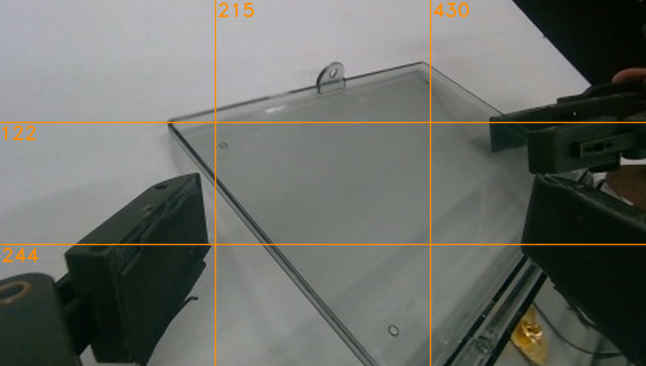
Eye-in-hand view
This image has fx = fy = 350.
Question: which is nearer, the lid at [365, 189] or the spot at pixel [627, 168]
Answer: the lid at [365, 189]

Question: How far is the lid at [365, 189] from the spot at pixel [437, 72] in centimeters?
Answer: 14.2 centimetres

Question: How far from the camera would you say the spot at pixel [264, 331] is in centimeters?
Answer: 11.7 centimetres

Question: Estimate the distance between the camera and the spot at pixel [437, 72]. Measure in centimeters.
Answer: 26.1 centimetres

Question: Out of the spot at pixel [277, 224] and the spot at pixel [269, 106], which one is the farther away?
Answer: the spot at pixel [269, 106]

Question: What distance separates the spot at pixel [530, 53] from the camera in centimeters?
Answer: 37.3 centimetres

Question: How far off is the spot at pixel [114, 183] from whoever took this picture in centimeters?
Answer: 12.0 centimetres

